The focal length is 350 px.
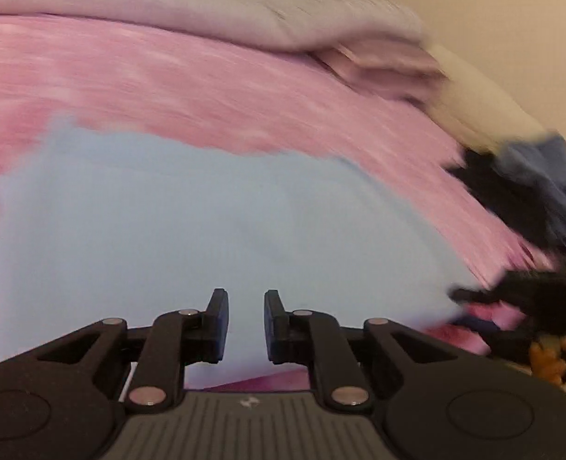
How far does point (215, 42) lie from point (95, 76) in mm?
421

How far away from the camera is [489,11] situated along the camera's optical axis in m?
1.118

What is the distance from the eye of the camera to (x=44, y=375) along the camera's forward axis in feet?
0.186

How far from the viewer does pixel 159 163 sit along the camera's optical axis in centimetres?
34.7

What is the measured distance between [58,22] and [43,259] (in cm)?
67.8

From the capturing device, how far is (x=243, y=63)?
0.746 meters

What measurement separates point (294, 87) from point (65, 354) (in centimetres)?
77.9

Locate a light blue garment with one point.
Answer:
(182,233)

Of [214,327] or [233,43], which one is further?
[233,43]

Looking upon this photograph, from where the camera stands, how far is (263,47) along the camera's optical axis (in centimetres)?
86.2

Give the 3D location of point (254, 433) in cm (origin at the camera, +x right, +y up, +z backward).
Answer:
(-0.4, -3.5, -5.3)

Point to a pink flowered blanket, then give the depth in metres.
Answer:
(163, 75), 0.550 metres

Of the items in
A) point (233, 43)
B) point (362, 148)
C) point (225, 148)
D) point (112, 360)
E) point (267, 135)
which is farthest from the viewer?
point (233, 43)

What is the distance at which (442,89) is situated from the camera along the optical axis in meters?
1.145

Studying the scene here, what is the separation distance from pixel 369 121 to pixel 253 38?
37.9cm

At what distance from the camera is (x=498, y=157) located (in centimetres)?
84.9

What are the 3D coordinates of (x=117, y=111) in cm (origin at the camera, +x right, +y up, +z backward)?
(-22.6, 16.3, -41.8)

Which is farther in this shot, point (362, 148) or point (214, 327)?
point (362, 148)

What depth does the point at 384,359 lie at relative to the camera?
79 mm
